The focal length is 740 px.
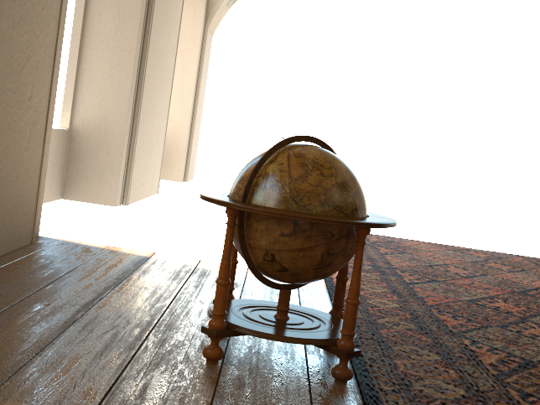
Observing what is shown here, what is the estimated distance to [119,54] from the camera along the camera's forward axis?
38.5 feet

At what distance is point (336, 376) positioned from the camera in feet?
14.7

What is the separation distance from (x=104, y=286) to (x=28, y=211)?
1724mm

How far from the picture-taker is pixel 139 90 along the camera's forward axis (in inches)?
480

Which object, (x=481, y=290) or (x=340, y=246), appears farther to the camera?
(x=481, y=290)

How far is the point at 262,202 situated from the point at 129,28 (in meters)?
8.06

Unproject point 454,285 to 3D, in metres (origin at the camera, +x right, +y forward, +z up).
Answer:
(2.11, 8.73, -0.95)

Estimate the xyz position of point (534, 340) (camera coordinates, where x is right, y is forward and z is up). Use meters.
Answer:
(2.22, 6.43, -1.15)

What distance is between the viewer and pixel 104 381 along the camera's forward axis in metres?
3.90

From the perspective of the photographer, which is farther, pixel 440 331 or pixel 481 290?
pixel 481 290

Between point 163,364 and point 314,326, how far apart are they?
1014mm

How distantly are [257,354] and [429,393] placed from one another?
3.58 feet

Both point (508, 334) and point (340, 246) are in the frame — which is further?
point (508, 334)

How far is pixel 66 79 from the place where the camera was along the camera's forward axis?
1170cm

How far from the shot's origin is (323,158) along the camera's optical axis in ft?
15.1

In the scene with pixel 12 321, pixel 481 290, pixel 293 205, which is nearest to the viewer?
pixel 293 205

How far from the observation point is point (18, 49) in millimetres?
6418

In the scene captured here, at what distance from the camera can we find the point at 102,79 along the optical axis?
464 inches

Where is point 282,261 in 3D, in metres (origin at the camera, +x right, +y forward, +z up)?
(0.08, 4.52, -0.35)

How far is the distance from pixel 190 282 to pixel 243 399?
9.63ft

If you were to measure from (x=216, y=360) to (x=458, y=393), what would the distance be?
4.80ft

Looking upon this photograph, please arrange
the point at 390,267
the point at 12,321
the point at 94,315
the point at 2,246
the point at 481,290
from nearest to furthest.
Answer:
1. the point at 12,321
2. the point at 94,315
3. the point at 2,246
4. the point at 481,290
5. the point at 390,267

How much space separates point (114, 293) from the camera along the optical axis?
594cm
